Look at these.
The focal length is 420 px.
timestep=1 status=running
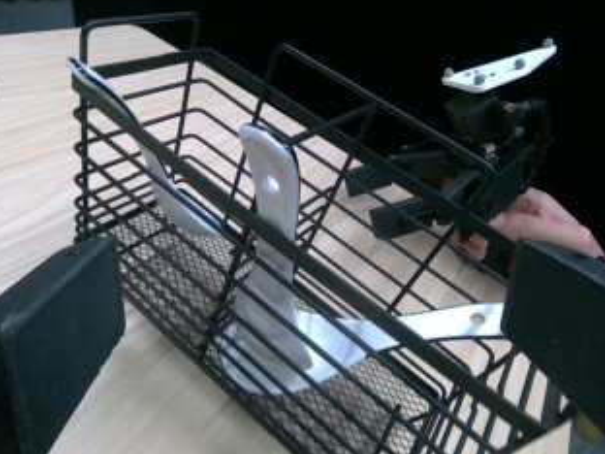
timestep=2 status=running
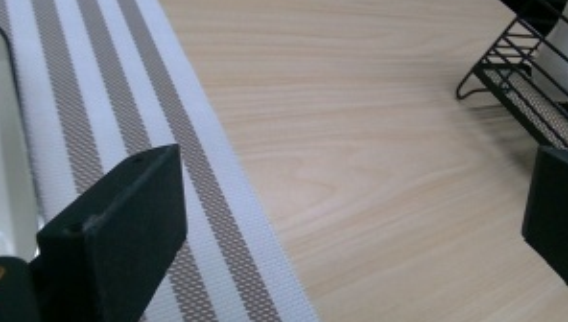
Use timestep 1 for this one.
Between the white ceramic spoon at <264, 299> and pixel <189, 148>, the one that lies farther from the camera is pixel <189, 148>.
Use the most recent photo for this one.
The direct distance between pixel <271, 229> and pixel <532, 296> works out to 146mm.
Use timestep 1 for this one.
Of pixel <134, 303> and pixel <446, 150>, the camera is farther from pixel <446, 150>.
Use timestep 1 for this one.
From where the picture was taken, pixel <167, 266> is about 259mm away.
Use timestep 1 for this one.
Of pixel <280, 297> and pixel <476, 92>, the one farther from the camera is pixel <476, 92>.
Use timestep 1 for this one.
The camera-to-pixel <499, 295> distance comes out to 357mm.
